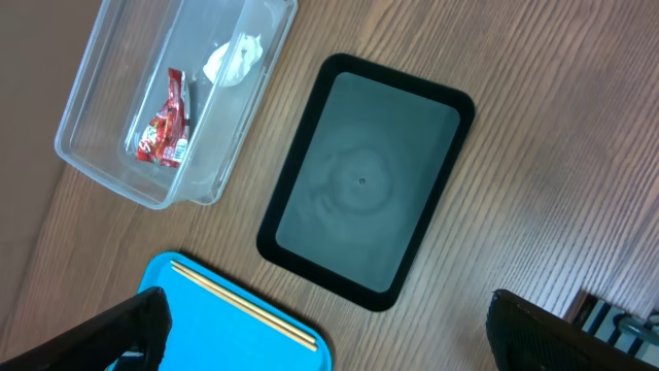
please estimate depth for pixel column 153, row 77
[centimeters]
49.9
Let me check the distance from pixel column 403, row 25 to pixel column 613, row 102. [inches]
9.9
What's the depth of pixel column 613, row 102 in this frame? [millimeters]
365
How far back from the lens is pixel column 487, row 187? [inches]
15.6
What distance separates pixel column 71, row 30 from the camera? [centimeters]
47.3
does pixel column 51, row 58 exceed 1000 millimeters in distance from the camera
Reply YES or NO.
NO
